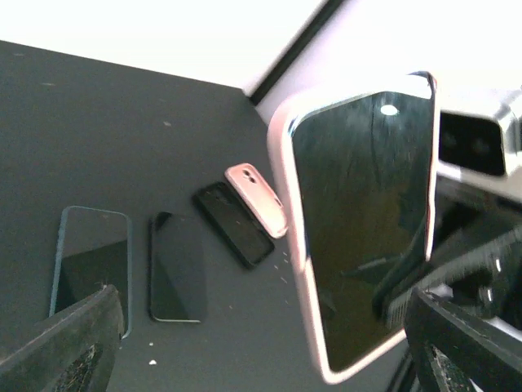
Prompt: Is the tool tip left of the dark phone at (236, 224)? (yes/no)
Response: No.

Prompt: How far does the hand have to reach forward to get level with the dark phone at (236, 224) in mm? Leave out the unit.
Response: 380

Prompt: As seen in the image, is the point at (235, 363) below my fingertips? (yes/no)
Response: Yes.

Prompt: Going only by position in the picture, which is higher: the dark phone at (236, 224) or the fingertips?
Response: The dark phone at (236, 224).

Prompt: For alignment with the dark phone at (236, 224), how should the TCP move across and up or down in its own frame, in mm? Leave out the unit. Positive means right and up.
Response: (-47, -193)

